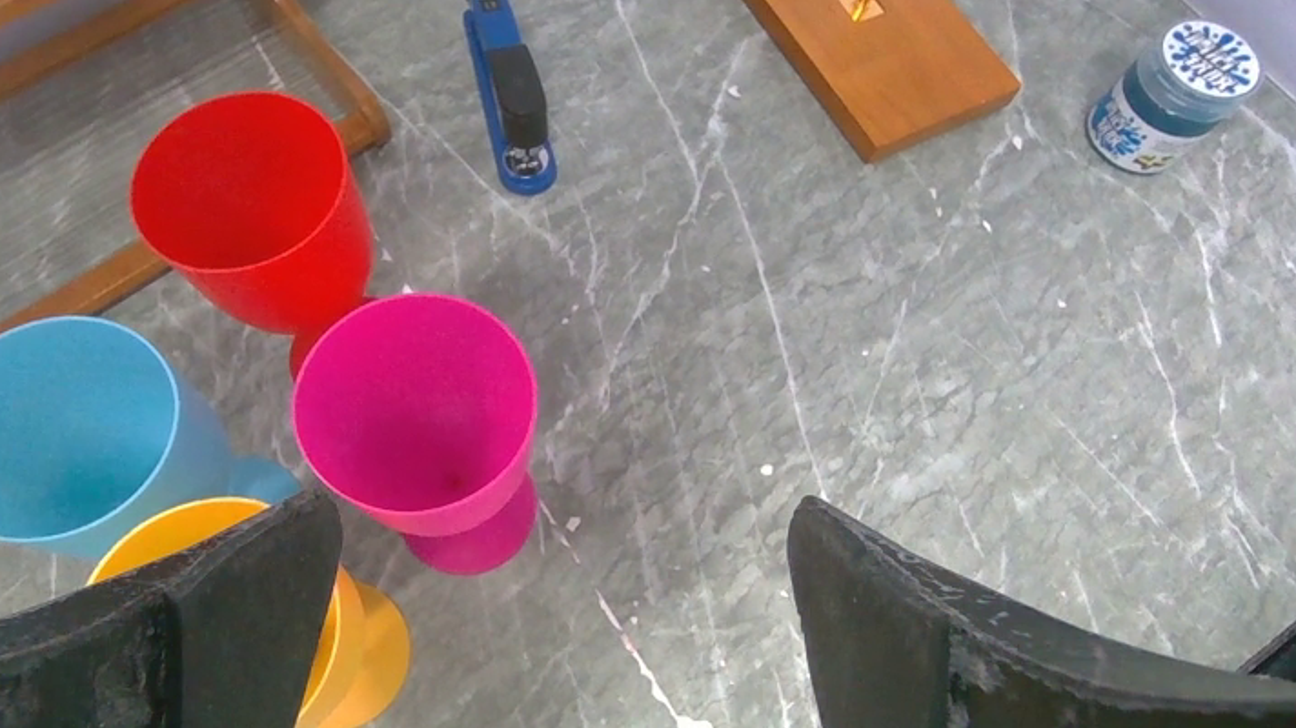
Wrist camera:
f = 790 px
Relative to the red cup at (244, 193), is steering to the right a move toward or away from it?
away from
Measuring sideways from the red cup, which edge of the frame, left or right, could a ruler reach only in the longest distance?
right
